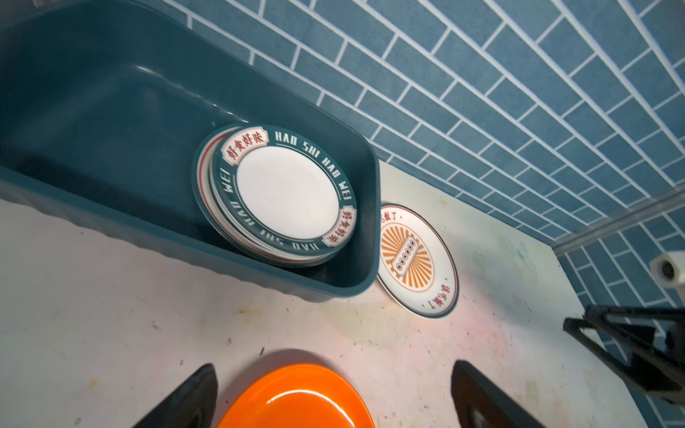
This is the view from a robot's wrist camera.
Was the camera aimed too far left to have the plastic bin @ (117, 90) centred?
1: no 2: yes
1
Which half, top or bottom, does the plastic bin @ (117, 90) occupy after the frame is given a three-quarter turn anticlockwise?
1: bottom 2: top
2
